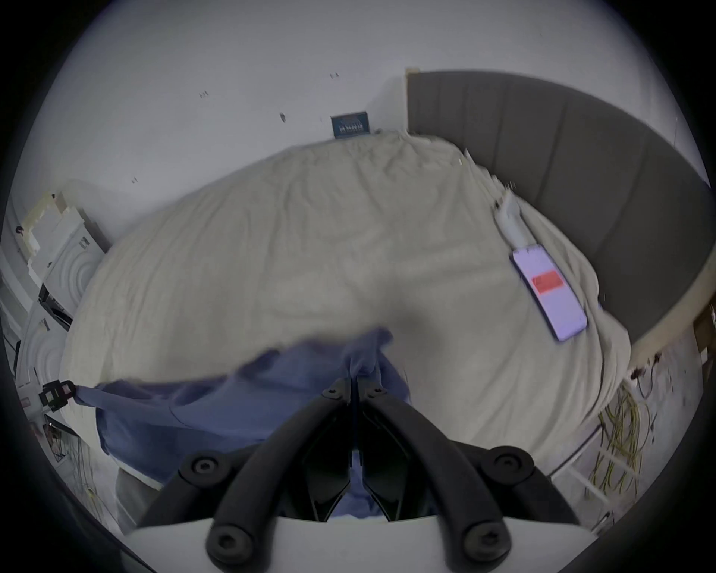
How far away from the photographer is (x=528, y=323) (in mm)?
220

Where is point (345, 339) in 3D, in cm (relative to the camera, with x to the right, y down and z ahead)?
(-1.5, 6.3, 24.9)

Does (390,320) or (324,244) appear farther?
(324,244)

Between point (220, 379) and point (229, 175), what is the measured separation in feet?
3.14

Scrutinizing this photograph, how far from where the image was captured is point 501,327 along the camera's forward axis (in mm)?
226

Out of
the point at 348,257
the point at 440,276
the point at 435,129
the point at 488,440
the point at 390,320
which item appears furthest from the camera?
the point at 435,129

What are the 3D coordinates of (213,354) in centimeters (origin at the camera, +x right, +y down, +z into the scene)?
(-21.2, 9.8, 25.4)

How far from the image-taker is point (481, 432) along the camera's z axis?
0.16 metres

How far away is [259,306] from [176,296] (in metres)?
0.23

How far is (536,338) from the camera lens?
0.672 ft

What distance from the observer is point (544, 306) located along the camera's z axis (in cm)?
22.4

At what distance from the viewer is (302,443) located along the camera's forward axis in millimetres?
54

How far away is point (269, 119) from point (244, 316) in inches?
38.39

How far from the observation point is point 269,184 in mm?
570

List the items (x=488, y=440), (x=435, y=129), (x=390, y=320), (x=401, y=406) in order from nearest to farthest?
(x=401, y=406)
(x=488, y=440)
(x=390, y=320)
(x=435, y=129)

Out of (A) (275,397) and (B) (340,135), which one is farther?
(B) (340,135)

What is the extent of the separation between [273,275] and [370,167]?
1.316 feet

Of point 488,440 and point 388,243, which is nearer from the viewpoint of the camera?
point 488,440

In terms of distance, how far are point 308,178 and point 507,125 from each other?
1.728 feet

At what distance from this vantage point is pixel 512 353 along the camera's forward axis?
203mm

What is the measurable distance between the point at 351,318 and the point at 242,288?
0.20 m

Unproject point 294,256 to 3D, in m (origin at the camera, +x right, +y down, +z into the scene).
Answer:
(-0.108, -0.051, 0.344)

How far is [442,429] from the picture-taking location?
17.3cm
